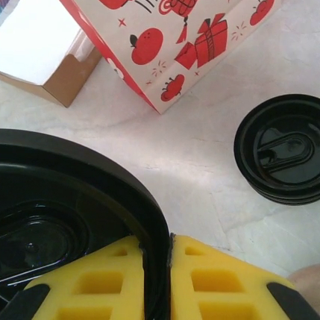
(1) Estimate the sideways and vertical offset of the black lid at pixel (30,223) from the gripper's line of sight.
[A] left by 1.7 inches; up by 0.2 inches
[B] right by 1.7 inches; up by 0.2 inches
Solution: A
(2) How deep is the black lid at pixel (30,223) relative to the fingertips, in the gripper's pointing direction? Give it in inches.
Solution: 0.3 inches
